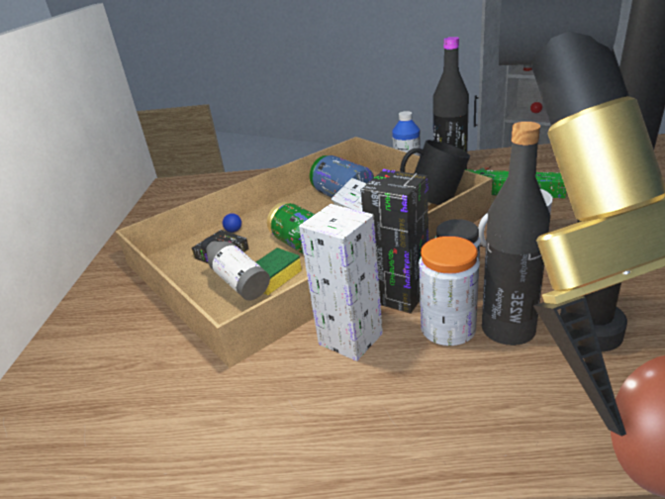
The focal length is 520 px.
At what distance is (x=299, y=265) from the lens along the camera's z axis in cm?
91.8

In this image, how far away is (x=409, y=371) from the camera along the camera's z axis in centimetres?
69.9

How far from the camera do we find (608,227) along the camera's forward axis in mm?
326

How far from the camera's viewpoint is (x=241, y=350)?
0.747 meters

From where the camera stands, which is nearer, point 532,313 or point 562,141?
point 562,141

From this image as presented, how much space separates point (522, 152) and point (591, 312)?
0.242 metres

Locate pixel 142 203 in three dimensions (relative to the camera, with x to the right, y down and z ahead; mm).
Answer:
(-456, -110, 1260)

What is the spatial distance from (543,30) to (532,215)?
0.327 m

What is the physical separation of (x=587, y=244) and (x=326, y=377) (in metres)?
0.454

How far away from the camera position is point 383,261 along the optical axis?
77.6cm

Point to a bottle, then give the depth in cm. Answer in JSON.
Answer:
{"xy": [516, 246], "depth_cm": 63.5}

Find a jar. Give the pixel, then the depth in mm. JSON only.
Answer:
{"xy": [335, 174], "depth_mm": 1088}

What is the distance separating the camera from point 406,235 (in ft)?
2.387

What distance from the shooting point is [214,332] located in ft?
2.382

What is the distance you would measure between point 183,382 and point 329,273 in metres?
0.261

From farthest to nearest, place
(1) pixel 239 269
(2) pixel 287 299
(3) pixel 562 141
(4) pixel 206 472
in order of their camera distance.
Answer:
(1) pixel 239 269
(2) pixel 287 299
(4) pixel 206 472
(3) pixel 562 141

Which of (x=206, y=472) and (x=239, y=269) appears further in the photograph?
(x=239, y=269)

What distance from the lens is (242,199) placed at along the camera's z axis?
1130 mm

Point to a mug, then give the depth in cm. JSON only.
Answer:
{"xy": [439, 168], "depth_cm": 97.1}

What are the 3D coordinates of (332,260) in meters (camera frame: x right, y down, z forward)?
(0.001, 0.014, 0.652)
